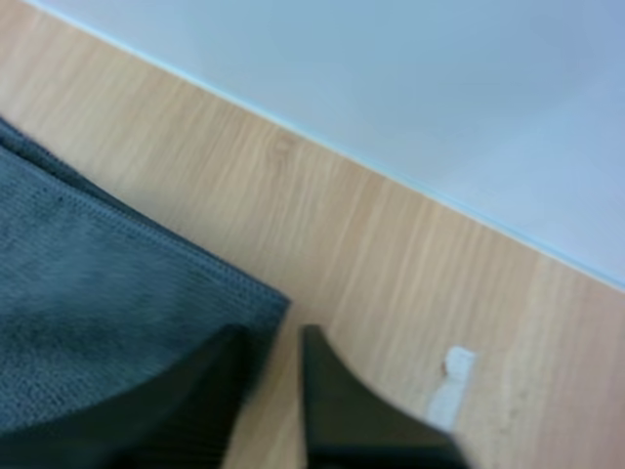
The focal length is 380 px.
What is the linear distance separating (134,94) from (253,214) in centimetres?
7.9

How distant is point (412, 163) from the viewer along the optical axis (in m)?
0.169

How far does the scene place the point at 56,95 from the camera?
0.168m

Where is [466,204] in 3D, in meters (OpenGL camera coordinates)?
(0.068, 0.015, -0.172)

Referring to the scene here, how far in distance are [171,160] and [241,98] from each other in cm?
4.3

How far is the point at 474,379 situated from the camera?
0.160 metres

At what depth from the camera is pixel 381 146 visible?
0.168 m

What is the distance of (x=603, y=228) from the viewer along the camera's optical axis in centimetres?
15.7

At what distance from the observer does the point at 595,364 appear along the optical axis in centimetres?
16.6

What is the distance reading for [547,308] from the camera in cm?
17.0

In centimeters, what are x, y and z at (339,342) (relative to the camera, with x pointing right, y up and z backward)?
(0.9, -4.4, -15.8)

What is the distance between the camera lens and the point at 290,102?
0.167 meters

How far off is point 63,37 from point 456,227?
20.1 centimetres

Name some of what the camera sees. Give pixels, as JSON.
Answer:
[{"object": "towel", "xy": [97, 292]}]
